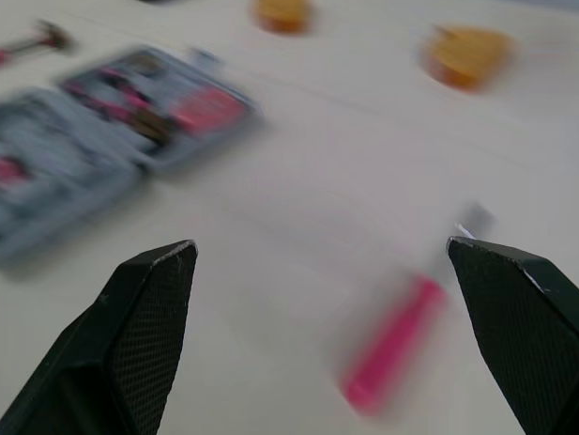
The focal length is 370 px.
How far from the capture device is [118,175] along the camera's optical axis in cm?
28.6

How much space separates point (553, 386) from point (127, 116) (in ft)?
1.174

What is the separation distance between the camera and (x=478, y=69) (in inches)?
14.77

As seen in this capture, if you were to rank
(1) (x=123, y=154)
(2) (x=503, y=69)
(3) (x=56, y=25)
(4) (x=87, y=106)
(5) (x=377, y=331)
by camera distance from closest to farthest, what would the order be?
(5) (x=377, y=331)
(1) (x=123, y=154)
(4) (x=87, y=106)
(2) (x=503, y=69)
(3) (x=56, y=25)

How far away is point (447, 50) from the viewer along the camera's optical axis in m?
0.400

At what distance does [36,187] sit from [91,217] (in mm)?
57

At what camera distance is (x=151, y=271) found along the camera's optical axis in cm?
7.2

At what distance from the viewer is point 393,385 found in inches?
7.29

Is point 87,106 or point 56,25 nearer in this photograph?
point 87,106

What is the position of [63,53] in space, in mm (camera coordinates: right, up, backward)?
(-284, 206, -459)

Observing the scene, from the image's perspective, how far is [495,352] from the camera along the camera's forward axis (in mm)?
80

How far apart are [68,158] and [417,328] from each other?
29.2 cm

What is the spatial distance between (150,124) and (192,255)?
10.28 inches

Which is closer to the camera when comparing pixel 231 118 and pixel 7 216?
pixel 7 216

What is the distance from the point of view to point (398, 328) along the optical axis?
0.196 m

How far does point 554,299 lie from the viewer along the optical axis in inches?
2.51

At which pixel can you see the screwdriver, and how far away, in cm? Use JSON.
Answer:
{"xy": [392, 358], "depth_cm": 17.9}

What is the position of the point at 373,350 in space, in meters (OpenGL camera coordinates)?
(0.044, -0.071, -0.193)
